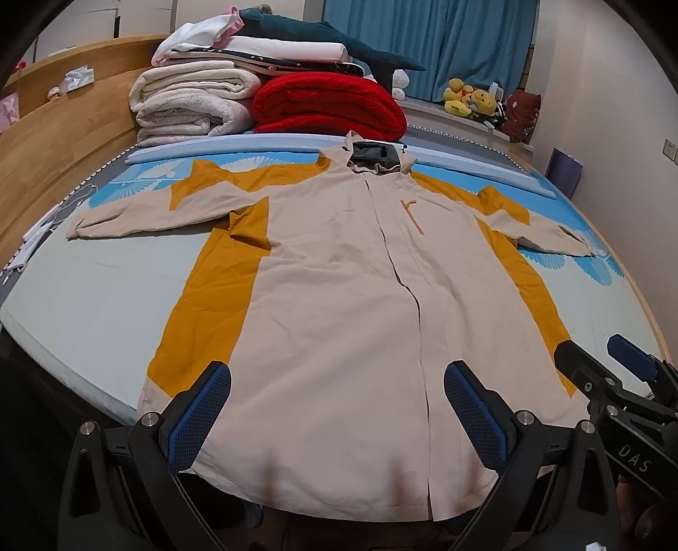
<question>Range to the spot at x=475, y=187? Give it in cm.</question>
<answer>70.2</answer>
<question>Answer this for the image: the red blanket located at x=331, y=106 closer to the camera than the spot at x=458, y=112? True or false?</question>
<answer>True</answer>
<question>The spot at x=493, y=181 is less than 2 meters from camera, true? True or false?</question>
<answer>True</answer>
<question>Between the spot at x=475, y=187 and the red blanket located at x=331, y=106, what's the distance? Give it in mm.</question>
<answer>558</answer>
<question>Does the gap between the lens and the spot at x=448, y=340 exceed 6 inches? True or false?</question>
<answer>True</answer>
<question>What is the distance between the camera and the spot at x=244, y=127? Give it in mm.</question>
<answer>805</answer>
